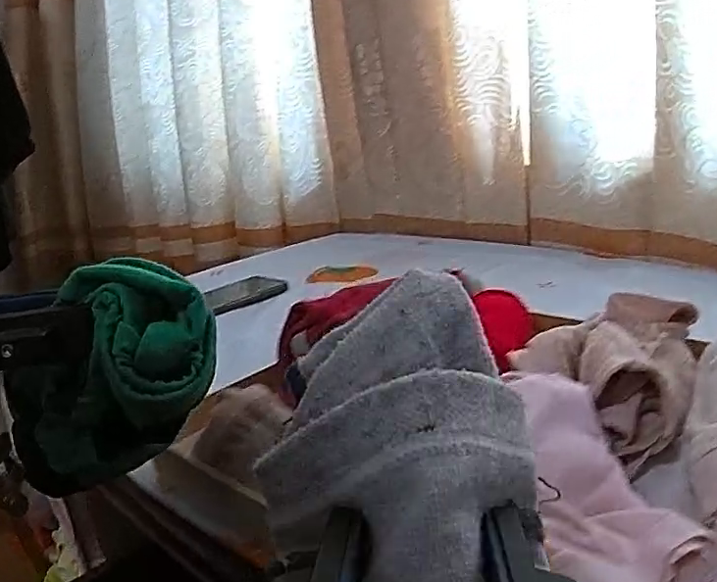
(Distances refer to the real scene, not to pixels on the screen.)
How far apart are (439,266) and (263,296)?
0.662 feet

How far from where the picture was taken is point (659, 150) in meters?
0.595

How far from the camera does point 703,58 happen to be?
0.524 metres

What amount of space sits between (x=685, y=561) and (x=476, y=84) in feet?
2.198

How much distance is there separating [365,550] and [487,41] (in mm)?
702

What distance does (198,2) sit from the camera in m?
1.007

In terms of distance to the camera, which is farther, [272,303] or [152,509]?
[272,303]

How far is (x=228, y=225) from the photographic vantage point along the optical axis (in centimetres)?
113.5

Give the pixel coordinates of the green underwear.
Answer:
(136, 363)

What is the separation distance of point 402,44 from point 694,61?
0.380 metres

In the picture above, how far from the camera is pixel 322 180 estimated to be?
0.977m

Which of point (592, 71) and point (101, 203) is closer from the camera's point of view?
point (592, 71)

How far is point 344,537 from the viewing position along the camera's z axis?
9.8 cm

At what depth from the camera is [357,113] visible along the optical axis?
2.886 ft

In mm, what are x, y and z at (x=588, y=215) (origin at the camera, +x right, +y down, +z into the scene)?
(273, -96, 687)

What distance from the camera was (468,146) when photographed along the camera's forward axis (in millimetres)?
768

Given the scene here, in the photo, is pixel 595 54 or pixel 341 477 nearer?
pixel 341 477

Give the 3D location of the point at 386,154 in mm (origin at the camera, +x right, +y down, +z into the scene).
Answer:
(39, -200, 866)
